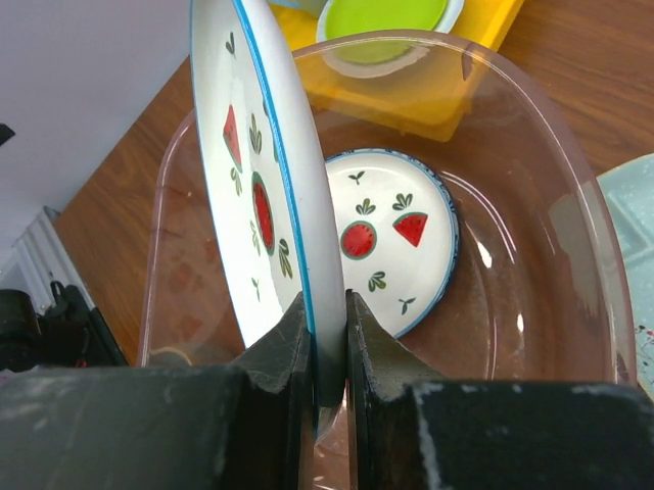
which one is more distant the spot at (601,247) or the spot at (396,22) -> spot at (396,22)
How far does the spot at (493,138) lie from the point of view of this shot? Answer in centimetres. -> 32.7
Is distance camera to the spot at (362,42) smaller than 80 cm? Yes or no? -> Yes.
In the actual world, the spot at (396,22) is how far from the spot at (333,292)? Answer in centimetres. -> 46.3
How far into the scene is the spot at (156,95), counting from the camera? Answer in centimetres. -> 68.3
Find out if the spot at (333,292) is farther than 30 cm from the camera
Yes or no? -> No.
